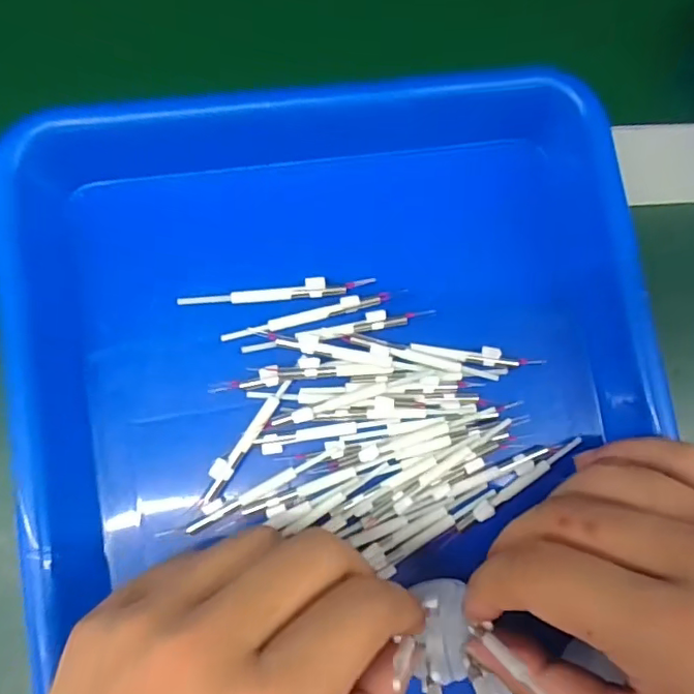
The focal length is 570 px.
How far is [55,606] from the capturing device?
205mm

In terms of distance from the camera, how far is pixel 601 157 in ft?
0.791

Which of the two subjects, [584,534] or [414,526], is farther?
[414,526]

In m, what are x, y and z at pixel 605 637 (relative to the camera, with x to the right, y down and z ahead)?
(0.074, 0.083, 0.155)

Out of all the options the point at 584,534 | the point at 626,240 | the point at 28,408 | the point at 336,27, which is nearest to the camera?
the point at 584,534

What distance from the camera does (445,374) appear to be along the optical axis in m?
0.240

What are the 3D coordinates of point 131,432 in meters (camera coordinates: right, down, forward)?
(-0.088, 0.036, 0.242)

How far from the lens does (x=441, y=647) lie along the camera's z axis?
215 millimetres

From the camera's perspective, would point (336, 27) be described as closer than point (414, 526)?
No

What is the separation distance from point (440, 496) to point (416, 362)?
5.7 cm

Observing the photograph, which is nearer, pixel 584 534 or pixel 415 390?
pixel 584 534

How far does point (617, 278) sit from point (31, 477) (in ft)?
0.781

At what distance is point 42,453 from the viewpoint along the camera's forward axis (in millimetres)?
213

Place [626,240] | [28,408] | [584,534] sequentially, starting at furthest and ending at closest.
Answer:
[626,240], [28,408], [584,534]

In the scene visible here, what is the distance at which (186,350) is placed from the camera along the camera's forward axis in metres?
0.246

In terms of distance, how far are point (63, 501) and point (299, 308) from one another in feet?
0.379

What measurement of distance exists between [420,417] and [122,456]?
12.3 centimetres

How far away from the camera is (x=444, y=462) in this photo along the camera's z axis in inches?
9.05

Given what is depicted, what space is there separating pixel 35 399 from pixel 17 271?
0.049 m

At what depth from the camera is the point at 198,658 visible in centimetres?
14.9

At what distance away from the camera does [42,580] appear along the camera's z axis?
203 millimetres

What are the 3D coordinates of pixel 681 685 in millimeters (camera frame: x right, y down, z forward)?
(91, 92, 145)

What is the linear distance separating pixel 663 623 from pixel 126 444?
0.203 m
